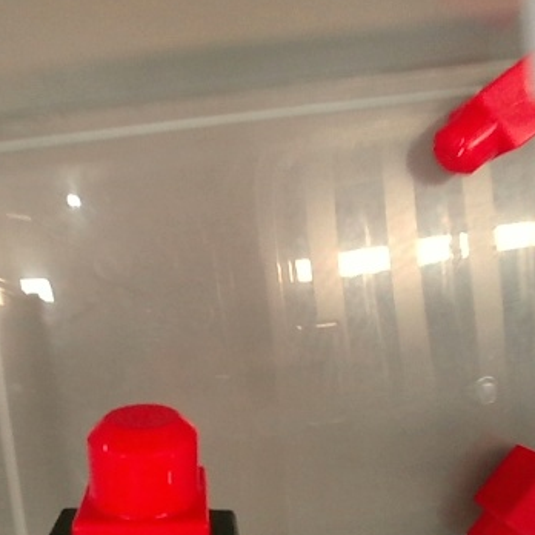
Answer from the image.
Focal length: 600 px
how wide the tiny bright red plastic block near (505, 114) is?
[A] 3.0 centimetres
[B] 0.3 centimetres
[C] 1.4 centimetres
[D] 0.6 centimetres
A

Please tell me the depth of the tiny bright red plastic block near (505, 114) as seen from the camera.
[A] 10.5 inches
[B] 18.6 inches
A

